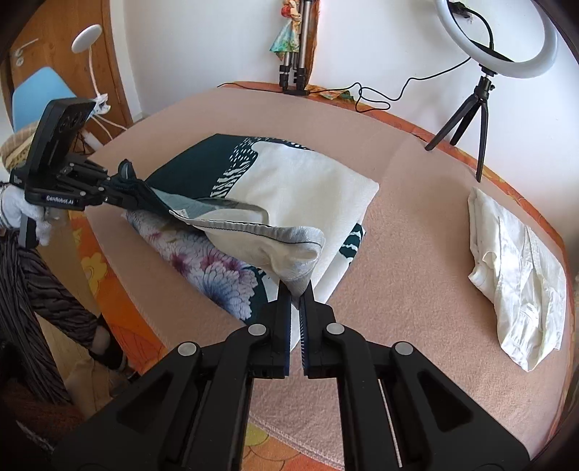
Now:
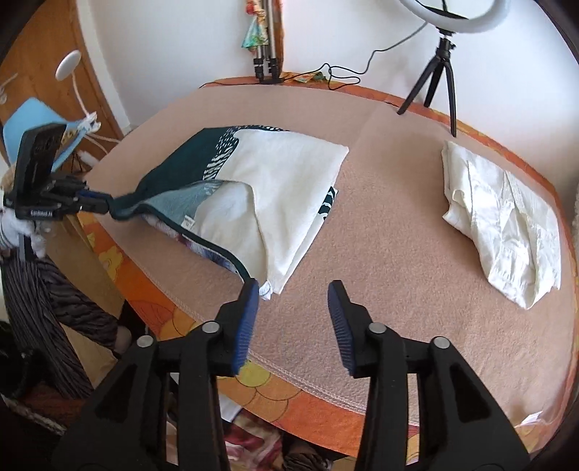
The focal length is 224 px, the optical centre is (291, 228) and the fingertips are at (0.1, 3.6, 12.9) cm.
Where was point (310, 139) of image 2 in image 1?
[338, 166]
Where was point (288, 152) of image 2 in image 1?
[313, 177]
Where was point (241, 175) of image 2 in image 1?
[256, 197]
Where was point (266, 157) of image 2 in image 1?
[288, 179]
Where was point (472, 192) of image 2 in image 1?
[501, 253]
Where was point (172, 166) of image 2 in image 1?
[176, 171]
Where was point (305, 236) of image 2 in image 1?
[320, 278]
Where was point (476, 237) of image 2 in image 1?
[498, 302]
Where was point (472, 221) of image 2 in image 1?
[497, 286]
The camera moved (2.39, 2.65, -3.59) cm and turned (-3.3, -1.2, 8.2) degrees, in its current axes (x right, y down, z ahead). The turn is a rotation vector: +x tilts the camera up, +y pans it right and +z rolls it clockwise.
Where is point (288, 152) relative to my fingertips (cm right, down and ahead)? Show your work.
Same point in image 1: (313, 177)
Lens distortion: small
With the camera's turn undone = (313, 177) rotated by (3.3, 1.2, -8.2) degrees = (310, 160)
Parallax in x = 310 - 288 = 22 px
Pixels from centre = 310 - 291 = 19 px
Depth = (focal length · move right - pixels from centre · move ahead) / parallax = (224 · 2.39 - 19 · (-3.59)) / 22 = (535.36 - (-68.21)) / 22 = 603.57 / 22 = 27.4 cm
Right of the camera ≈ -0.4 cm
Down from the camera ≈ -9.7 cm
Offset = (right, down, depth) - fingertips = (-0.4, -9.7, 27.4) - (0.1, 3.6, 12.9) = (-0.5, -13.3, 14.5) cm
Between the fingers? no
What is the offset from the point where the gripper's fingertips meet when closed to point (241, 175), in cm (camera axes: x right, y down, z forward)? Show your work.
Same point in image 1: (256, 197)
Lens distortion: too large to triangulate
Depth by eye ≈ 24.4 cm
Right of the camera ≈ -5.7 cm
Down from the camera ≈ -6.0 cm
Offset = (right, down, depth) - fingertips = (-5.7, -6.0, 24.4) - (0.1, 3.6, 12.9) = (-5.8, -9.6, 11.5) cm
Between the fingers? no
